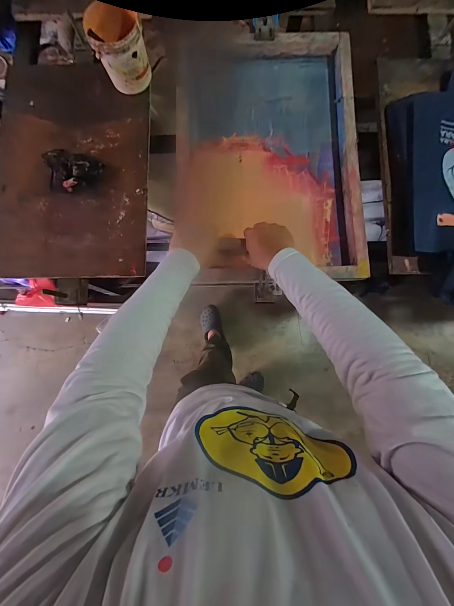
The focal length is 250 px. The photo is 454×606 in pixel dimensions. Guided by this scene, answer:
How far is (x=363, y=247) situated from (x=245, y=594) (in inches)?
23.98

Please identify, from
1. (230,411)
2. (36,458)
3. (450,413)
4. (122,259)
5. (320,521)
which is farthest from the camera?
(122,259)

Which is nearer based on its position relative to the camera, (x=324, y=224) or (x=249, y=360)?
(x=324, y=224)

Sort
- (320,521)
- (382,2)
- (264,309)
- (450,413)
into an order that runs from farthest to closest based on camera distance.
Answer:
(264,309) → (382,2) → (450,413) → (320,521)

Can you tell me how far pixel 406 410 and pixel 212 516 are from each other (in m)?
0.224

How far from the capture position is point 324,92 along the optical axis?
2.206ft

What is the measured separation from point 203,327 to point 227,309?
0.634ft

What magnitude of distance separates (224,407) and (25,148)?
2.676ft

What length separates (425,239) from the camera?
588mm

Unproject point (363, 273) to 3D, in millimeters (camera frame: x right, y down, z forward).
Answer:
(315, -68, 571)

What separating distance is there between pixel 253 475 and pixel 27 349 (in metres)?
1.725

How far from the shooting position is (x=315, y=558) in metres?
0.172

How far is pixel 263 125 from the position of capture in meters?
0.661

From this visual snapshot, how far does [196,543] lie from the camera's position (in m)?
0.178

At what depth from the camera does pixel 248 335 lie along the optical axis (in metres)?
1.514

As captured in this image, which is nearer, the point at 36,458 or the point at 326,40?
the point at 36,458

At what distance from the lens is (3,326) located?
1512 millimetres

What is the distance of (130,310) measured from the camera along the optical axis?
0.383 meters

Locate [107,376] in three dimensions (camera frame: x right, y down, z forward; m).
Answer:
(-0.143, 0.088, 0.297)

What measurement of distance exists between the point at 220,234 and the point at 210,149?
0.761 feet

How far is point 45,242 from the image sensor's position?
63.6cm

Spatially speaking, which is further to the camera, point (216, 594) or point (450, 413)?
point (450, 413)

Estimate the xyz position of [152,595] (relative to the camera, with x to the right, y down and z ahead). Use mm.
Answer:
(-46, 179, 152)
